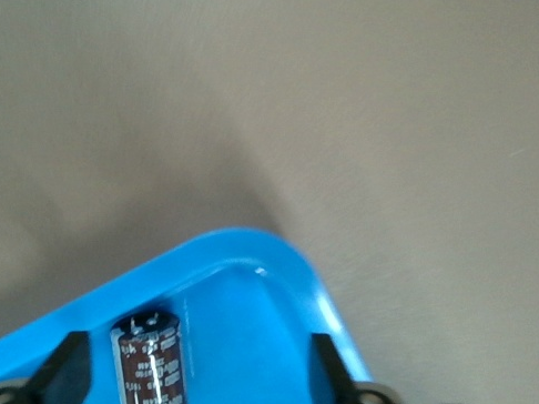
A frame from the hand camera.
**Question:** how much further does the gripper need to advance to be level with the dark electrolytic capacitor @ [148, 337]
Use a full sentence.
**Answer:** Looking down the gripper's axis, the fingertips are behind the dark electrolytic capacitor @ [148, 337] by 0.4 in.

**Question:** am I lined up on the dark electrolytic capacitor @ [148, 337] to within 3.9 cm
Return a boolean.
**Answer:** true

